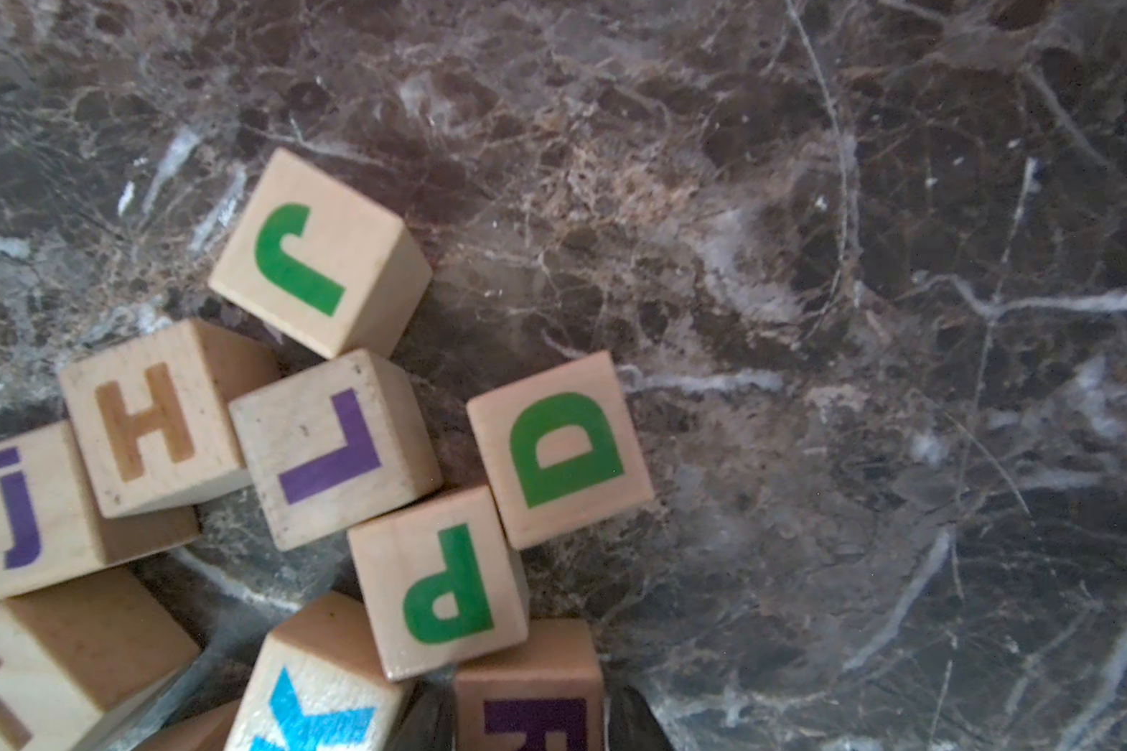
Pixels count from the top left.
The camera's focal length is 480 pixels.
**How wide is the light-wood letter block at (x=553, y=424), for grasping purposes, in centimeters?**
roughly 3.0 cm

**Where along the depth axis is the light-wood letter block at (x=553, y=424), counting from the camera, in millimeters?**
roughly 94 mm

